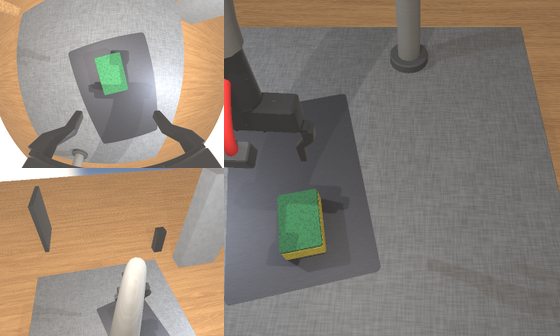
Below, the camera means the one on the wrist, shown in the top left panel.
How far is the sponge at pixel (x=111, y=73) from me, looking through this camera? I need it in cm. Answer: 24 cm.
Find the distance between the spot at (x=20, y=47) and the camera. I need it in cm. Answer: 23 cm.
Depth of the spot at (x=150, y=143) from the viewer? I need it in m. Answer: 0.37 m.
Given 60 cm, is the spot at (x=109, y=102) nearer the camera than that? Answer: Yep.
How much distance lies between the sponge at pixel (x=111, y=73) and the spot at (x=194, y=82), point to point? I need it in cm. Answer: 172 cm.
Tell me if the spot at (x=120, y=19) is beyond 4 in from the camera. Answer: Yep.
